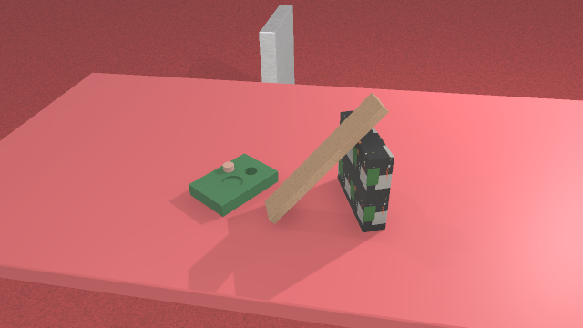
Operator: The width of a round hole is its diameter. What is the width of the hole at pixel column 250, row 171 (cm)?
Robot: 2 centimeters.
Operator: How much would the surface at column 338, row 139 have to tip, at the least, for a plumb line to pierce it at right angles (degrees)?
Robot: 46 degrees.
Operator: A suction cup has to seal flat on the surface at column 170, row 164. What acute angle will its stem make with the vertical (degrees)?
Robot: 0 degrees.
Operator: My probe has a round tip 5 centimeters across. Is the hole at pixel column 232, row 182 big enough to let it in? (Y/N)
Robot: N.
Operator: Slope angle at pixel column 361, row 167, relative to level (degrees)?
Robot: 90 degrees.
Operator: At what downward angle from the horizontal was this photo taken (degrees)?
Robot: 34 degrees.
